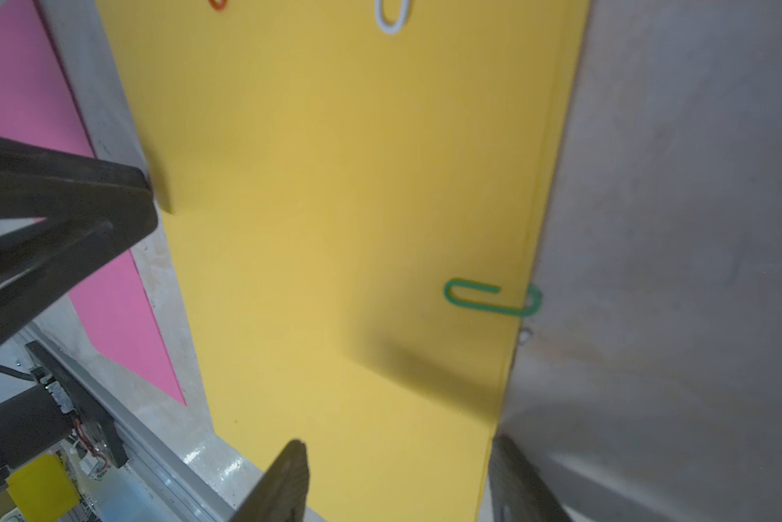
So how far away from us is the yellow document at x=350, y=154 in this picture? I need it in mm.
84 mm
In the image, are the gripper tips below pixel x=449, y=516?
no
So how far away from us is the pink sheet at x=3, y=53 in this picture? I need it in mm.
170 mm
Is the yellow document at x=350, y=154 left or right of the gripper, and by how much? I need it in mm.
13 mm to the left
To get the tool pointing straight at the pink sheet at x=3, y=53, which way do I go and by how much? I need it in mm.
193 mm to the left, 89 mm up
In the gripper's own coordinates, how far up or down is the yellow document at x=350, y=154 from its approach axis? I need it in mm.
68 mm up
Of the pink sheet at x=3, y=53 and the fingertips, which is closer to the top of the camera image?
the pink sheet at x=3, y=53
